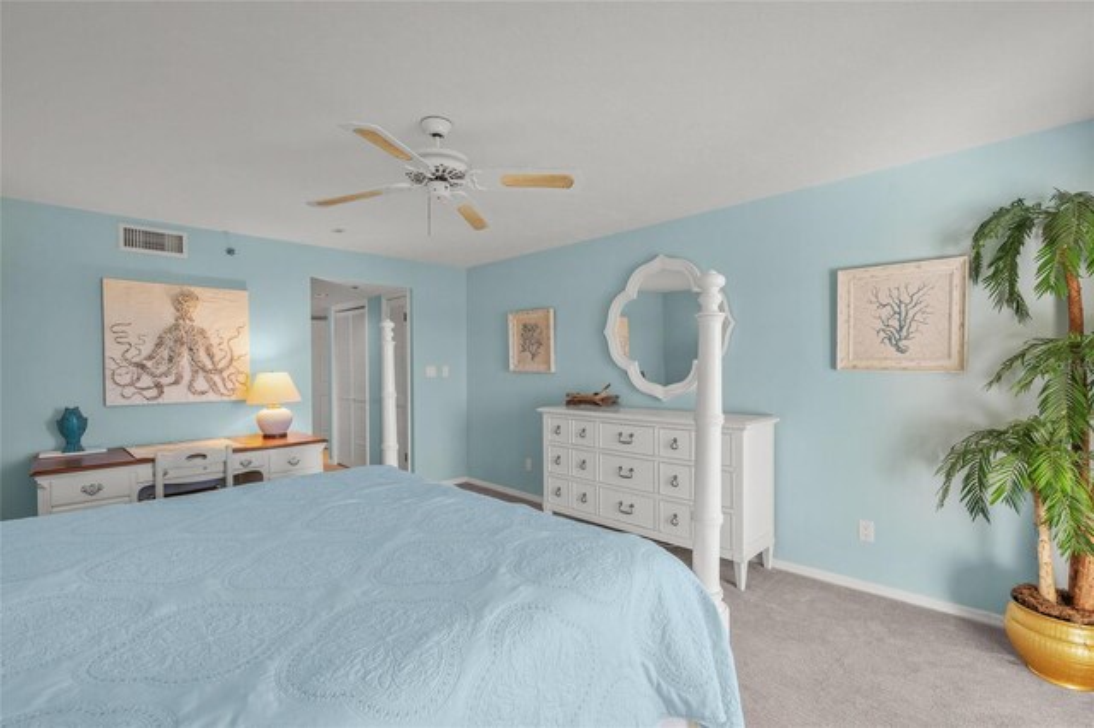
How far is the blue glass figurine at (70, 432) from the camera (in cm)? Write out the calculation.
Opposite edges: (72, 406), (72, 452)
True size ≈ 28.9 cm
Apparent size = 452 - 406 = 46 px
Focal length ≈ 500 px
Distance from the camera = focal length × true size / apparent size = 500 × 28.9 / 46 = 314.1 cm
